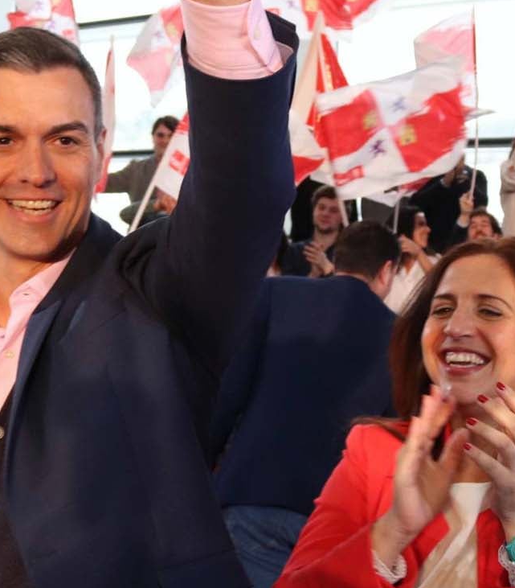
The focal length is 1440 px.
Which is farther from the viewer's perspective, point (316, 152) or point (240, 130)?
point (316, 152)

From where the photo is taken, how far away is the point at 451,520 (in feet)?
6.89

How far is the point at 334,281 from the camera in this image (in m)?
3.44

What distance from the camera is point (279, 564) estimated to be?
3292 millimetres

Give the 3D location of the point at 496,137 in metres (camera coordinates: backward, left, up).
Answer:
(-10.13, -1.68, 1.10)

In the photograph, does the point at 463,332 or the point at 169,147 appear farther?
the point at 169,147

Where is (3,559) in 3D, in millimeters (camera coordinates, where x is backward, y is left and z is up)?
(-1539, 272, -284)

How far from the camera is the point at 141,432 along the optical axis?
4.92ft

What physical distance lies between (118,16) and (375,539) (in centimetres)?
1097

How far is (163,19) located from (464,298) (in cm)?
552

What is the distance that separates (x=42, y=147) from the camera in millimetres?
1596

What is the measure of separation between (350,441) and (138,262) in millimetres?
707

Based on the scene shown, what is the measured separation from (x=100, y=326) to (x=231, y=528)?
185cm

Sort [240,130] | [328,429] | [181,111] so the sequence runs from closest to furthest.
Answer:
[240,130] → [328,429] → [181,111]

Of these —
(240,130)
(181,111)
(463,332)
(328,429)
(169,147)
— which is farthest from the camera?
(181,111)

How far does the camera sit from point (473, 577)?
2.02 meters

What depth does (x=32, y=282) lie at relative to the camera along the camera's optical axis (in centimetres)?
163

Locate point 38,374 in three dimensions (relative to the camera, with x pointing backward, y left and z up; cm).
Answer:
(-155, 24, -9)

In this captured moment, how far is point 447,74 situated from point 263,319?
3.12m

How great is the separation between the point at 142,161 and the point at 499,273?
6531 mm

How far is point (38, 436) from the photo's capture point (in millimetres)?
1518

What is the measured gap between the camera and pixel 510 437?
175 centimetres

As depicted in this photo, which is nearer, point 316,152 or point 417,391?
point 417,391
